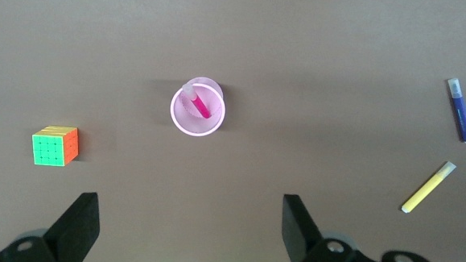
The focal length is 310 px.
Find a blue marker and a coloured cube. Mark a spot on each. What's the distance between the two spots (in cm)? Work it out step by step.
Blue marker: at (454, 85), depth ≈ 57.4 cm
Coloured cube: at (55, 143), depth ≈ 58.4 cm
Difference across the image ≈ 75.1 cm
Depth difference = 58.4 − 57.4 = 1.0 cm
Straight-line distance = √(difference across the image² + depth difference²) = √(75.1² + 1.0²) = 75.1 cm
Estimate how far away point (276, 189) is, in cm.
63.9
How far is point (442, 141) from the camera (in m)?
0.601
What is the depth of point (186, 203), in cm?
65.6
